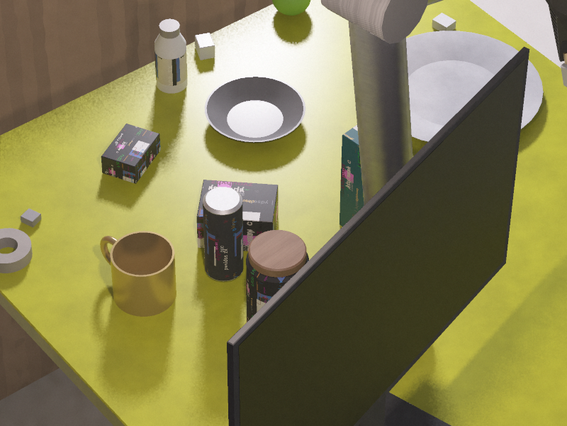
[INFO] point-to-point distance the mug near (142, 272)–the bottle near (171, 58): 0.4 m
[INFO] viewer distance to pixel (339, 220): 2.9 m
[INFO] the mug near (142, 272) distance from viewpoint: 2.9 m
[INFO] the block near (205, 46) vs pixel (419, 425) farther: the block near (205, 46)
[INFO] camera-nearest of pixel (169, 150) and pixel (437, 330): pixel (437, 330)
